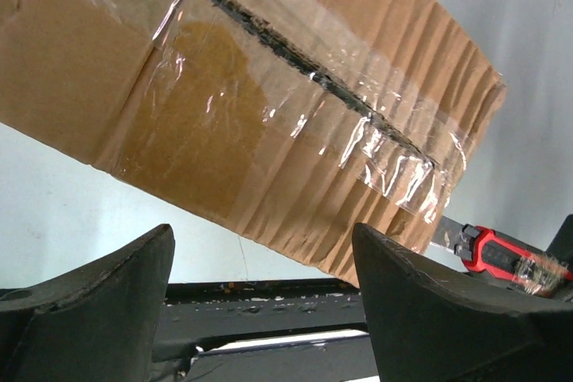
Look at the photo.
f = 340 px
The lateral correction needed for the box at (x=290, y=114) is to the right.
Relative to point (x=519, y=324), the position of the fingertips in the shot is higher.
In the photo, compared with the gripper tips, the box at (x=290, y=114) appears higher.
